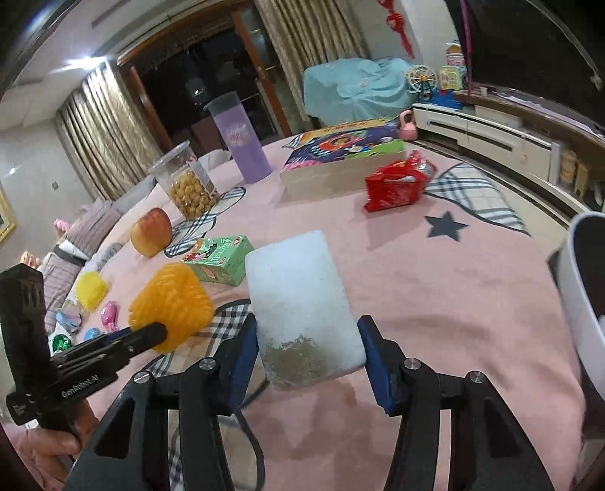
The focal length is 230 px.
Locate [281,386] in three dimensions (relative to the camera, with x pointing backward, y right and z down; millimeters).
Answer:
(-98, -12, 60)

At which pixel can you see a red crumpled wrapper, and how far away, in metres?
[397,185], 0.222 metres

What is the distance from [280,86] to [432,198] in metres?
2.60

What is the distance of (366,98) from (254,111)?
7.507 ft

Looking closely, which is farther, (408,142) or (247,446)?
(408,142)

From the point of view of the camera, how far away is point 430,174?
0.21m

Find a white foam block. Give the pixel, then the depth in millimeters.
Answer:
(299, 298), 107 millimeters

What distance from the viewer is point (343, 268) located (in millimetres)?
204

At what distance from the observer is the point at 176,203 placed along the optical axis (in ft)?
1.34

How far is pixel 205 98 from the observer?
251.9 cm

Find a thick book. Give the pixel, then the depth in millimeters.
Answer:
(340, 159), 282 millimeters

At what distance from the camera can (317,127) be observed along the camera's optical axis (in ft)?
7.15

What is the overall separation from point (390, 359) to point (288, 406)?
0.292 ft

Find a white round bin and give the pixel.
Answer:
[582,295]

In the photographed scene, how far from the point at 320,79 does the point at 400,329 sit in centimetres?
223.9

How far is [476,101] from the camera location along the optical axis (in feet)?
2.68

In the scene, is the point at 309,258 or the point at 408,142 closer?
the point at 309,258

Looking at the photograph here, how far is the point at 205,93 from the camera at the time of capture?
2.45 m

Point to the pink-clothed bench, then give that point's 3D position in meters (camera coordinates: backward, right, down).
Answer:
[435, 272], at (-0.166, 0.102, 0.010)

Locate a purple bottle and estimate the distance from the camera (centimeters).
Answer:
(246,140), 39.3 centimeters

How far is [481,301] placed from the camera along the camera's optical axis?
5.20 inches

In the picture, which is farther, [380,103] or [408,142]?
[408,142]

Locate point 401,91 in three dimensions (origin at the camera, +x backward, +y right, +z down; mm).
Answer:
(-1297, 695, -1258)
